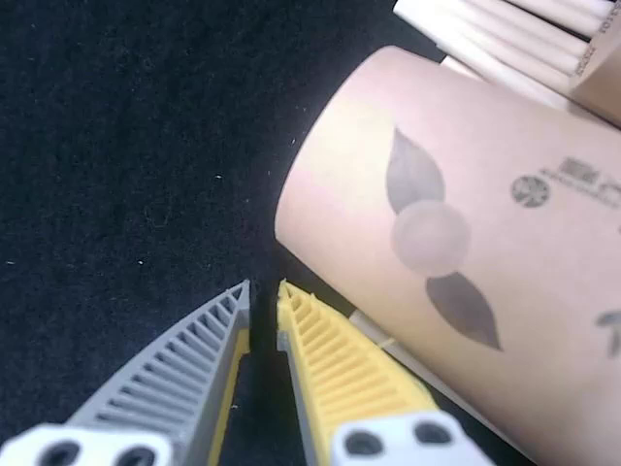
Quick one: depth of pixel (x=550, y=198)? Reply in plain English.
From the viewpoint of this photo, pixel (x=550, y=198) is 8.2 cm away.
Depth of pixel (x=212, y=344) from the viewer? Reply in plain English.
The scene depth at pixel (x=212, y=344) is 10.3 cm.
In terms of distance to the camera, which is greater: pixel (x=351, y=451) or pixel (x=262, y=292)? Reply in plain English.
Of pixel (x=351, y=451) and pixel (x=262, y=292), the one with the larger depth is pixel (x=262, y=292).
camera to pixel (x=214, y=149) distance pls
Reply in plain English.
In camera coordinates, pixel (x=214, y=149) has a depth of 14.7 cm.
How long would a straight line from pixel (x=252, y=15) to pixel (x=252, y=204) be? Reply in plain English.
The Euclidean distance from pixel (x=252, y=15) to pixel (x=252, y=204) measures 6.4 cm.
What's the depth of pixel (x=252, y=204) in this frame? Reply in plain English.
The depth of pixel (x=252, y=204) is 14.5 cm.
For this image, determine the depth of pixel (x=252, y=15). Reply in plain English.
From the look of it, pixel (x=252, y=15) is 14.9 cm from the camera.
